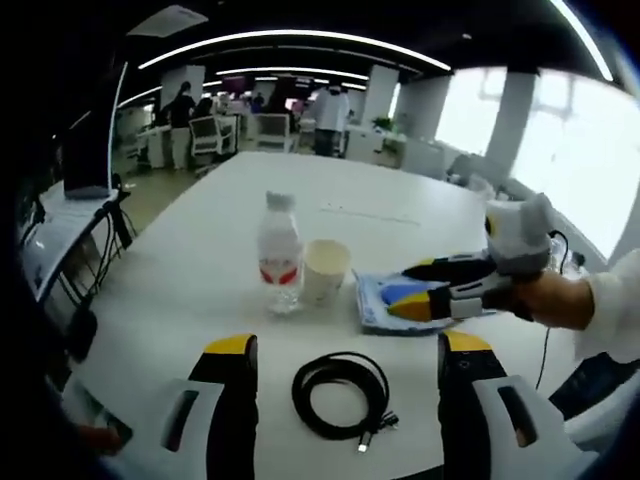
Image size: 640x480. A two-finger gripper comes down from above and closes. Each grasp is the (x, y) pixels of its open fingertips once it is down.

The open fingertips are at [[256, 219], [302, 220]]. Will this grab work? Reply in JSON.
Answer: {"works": true}

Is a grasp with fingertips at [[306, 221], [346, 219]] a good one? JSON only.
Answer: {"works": false, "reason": "misses"}

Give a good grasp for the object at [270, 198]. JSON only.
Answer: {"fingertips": [[254, 222], [303, 221]]}

